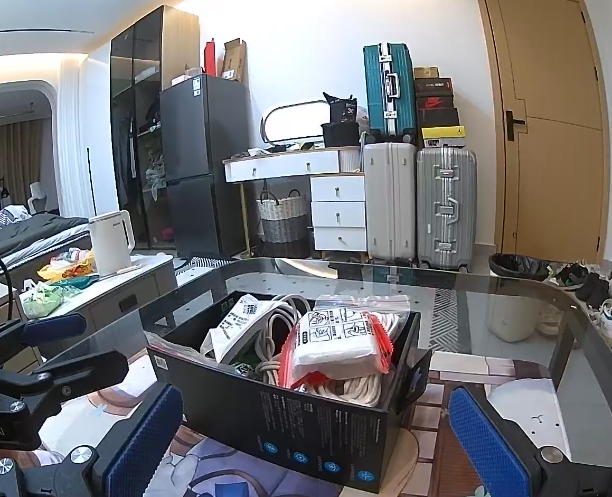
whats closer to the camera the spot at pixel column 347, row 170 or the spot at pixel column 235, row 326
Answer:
spot at pixel column 235, row 326
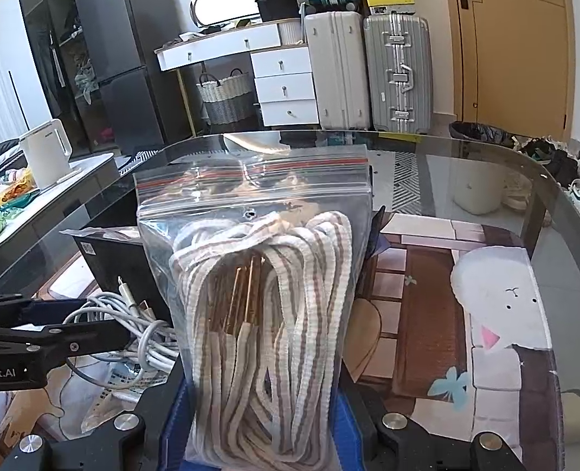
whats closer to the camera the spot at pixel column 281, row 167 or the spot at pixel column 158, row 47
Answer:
spot at pixel column 281, row 167
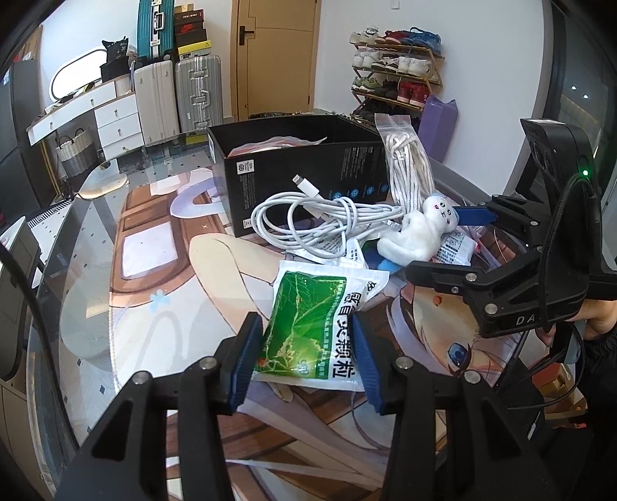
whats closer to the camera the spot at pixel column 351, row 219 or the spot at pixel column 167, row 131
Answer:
spot at pixel column 351, row 219
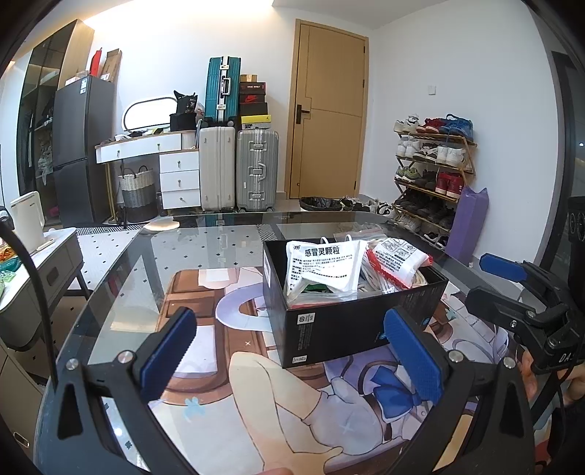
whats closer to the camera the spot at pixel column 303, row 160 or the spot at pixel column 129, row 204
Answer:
spot at pixel column 129, row 204
